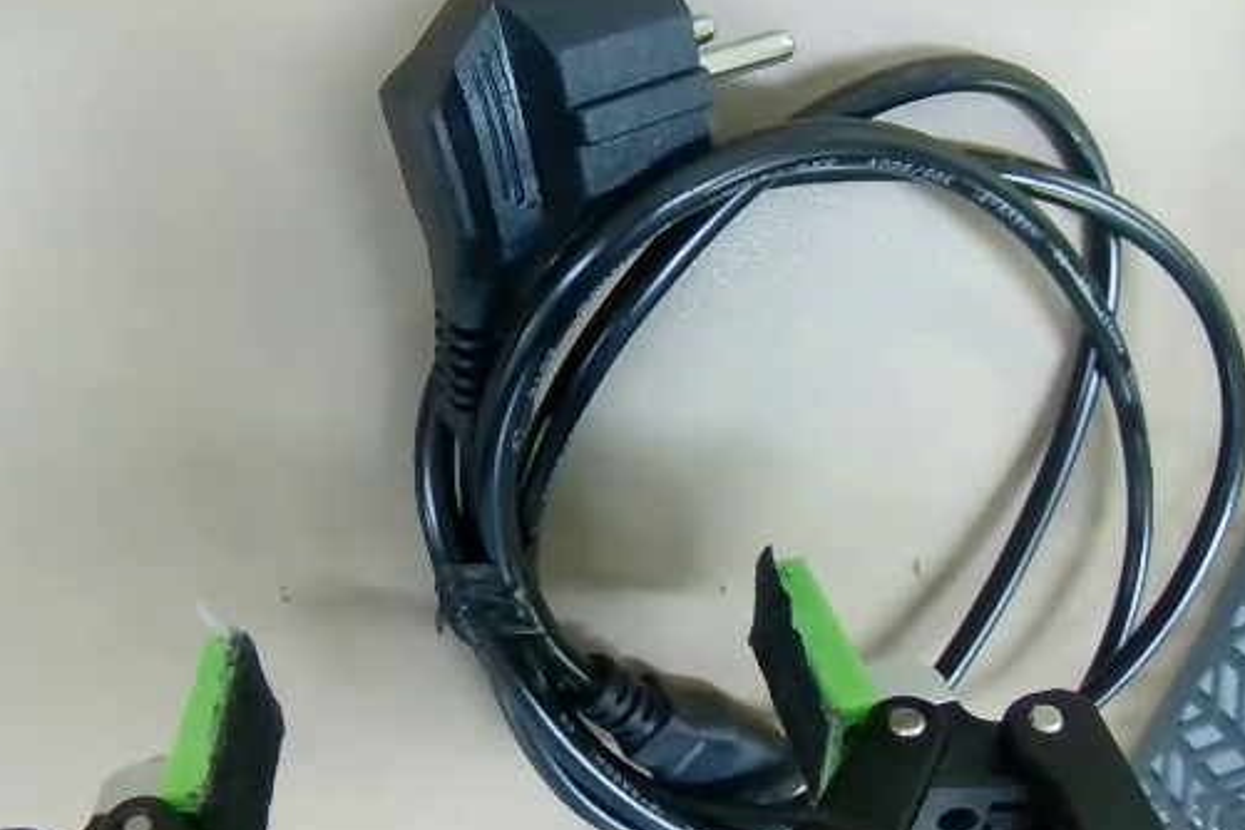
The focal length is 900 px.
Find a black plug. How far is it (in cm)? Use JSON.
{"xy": [555, 83], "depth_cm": 9.9}
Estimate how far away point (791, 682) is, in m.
0.12
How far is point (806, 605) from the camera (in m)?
0.12
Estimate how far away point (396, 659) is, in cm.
16.8
